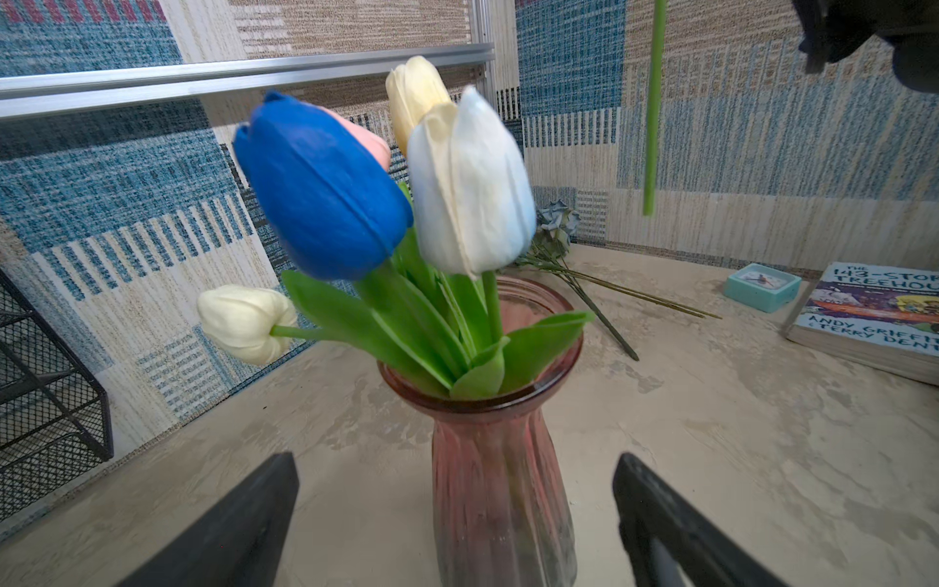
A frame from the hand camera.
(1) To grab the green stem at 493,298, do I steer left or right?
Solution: right
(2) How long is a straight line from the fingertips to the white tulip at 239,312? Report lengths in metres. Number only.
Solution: 0.11
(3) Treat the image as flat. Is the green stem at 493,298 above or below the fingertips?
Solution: above
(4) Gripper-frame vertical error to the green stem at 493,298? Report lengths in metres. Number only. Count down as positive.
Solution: -0.03
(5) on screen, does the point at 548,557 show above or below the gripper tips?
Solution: below
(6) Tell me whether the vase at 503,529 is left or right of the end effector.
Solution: right
